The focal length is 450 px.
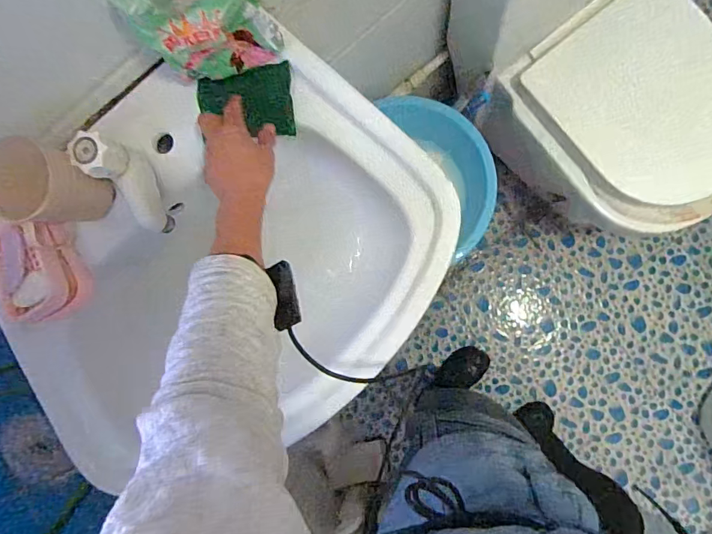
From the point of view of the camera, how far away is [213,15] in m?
0.445

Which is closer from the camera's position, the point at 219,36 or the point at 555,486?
the point at 555,486

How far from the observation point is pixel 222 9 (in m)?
0.447

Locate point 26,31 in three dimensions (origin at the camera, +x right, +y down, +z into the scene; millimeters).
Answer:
(-347, -248, 499)

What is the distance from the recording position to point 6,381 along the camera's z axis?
751 millimetres

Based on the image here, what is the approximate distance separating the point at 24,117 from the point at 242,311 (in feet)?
1.126

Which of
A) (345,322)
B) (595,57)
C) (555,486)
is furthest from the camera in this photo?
(595,57)

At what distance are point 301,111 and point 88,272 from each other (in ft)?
1.154

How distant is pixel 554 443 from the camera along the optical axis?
51.96 inches

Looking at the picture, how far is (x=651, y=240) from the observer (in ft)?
4.267

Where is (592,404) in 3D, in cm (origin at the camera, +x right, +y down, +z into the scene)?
(69.3, 40.2, 129.7)

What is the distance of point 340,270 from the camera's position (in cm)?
62.4

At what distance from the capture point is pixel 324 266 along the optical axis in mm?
628

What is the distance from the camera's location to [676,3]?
87.2 cm

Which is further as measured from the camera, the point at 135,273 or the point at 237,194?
the point at 135,273

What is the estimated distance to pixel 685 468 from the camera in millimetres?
1262

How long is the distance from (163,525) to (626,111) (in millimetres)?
1069

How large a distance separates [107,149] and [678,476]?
1.599 m

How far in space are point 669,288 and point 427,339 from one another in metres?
0.717

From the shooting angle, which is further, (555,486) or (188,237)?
(188,237)

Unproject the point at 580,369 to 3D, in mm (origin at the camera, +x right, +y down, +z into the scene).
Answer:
(668, 305, 1323)

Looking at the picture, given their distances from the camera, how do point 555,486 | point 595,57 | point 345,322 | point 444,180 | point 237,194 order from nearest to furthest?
point 555,486
point 237,194
point 444,180
point 345,322
point 595,57

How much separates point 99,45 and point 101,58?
0.015 m
